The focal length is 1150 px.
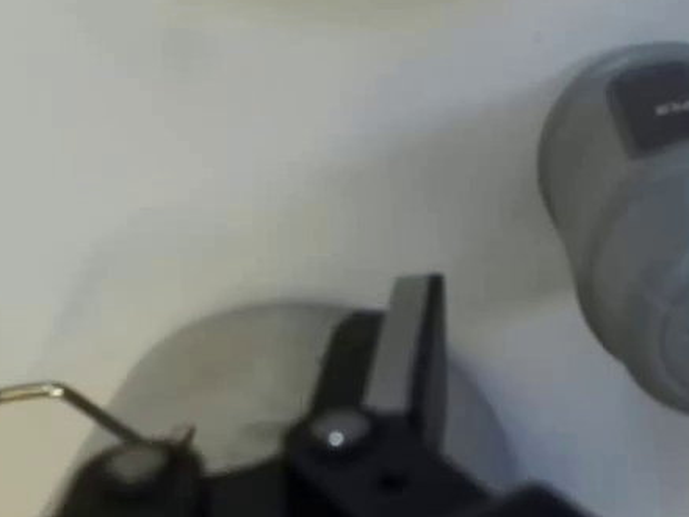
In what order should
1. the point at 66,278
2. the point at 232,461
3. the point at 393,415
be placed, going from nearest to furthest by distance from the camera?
the point at 393,415 → the point at 232,461 → the point at 66,278

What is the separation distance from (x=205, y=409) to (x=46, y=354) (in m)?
0.058

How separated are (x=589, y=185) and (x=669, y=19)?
0.046 metres

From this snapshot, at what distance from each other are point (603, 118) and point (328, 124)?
0.181ft

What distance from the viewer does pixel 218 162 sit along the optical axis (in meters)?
0.218

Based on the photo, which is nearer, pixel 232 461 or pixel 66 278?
pixel 232 461

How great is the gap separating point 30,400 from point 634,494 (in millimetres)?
123

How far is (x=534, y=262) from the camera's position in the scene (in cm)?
21.5

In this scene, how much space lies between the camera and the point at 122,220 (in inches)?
8.88

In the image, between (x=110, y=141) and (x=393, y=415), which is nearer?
(x=393, y=415)

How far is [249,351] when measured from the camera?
0.209 meters

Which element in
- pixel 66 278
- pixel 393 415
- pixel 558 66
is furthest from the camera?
pixel 66 278

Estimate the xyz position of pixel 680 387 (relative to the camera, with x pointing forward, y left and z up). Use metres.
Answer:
(0.146, -0.044, -0.017)

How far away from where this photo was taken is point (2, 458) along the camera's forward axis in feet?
0.823

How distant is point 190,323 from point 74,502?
12.2cm

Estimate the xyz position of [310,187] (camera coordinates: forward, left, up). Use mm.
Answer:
(217, 6, 13)

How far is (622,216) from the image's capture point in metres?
0.151

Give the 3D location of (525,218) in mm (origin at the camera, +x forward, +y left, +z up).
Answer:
(212, -34, 7)

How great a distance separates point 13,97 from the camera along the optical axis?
0.220 metres

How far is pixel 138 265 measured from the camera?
0.229 m

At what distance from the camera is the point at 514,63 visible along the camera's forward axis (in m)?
0.201

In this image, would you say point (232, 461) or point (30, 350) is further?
point (30, 350)
